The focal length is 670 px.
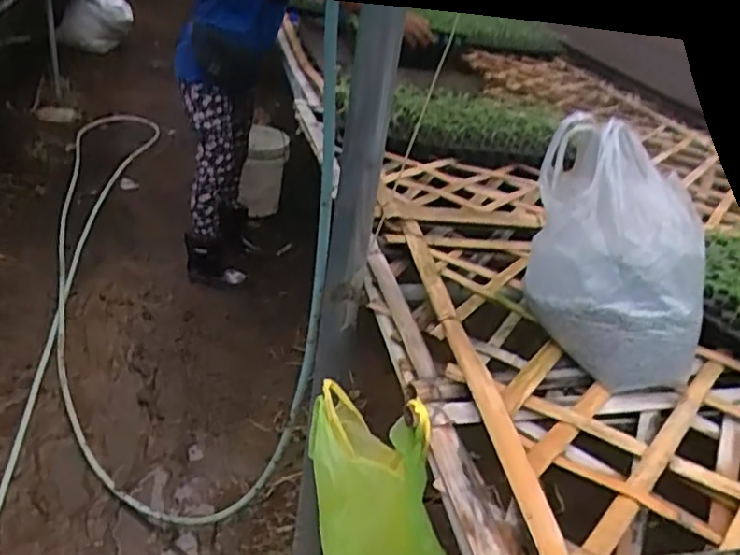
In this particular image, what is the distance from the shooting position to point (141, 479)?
77.51 inches

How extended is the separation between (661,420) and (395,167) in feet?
2.825

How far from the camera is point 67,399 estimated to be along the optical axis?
2.310 meters

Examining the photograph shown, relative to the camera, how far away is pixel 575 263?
89.0 cm

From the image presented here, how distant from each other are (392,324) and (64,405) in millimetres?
1663

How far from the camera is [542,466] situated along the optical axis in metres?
0.763

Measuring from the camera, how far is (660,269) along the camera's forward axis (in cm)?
87.3

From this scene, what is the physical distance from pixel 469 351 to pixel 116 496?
1356mm

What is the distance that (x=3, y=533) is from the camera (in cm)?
175.9

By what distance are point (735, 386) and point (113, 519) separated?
1550 millimetres

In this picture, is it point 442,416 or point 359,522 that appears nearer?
point 442,416

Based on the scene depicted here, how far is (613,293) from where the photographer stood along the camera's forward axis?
87.2cm

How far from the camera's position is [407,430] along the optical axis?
0.831m

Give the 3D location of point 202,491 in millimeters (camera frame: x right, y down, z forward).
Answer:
(-489, 625, 1960)

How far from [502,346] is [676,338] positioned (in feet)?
0.854

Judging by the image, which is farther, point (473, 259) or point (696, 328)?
point (473, 259)

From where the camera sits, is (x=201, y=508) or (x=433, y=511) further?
(x=201, y=508)

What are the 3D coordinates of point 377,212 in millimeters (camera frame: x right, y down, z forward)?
(15, -120, 1243)

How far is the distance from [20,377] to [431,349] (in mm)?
1901

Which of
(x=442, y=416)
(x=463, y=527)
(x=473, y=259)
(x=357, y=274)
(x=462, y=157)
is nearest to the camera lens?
(x=463, y=527)

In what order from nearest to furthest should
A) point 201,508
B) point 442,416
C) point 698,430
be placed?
point 442,416 → point 698,430 → point 201,508

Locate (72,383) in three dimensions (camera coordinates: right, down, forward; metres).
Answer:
(-1.033, 0.368, 2.334)

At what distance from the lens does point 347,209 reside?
113.6cm
